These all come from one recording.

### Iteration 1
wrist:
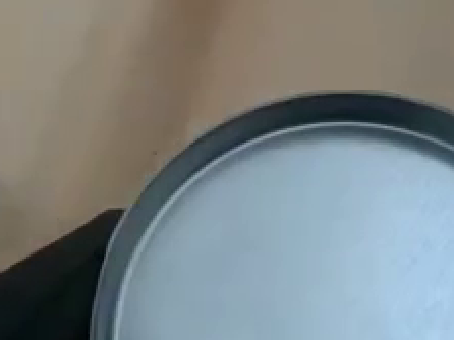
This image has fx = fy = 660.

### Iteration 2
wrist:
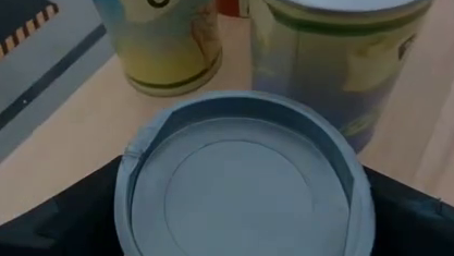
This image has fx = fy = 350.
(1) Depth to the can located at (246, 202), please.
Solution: About 9.1 cm.
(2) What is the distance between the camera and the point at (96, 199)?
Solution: About 7.3 cm.
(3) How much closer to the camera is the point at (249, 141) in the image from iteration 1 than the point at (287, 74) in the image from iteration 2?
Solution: 3.3 cm.
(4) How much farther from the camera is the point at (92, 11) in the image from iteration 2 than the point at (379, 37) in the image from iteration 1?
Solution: 137.8 cm.
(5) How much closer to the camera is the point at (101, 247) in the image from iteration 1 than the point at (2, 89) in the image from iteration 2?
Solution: 131.6 cm.
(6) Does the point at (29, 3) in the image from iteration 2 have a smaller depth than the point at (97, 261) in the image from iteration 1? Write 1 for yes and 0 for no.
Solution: 0
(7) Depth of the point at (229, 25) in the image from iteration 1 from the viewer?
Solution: About 27.8 cm.
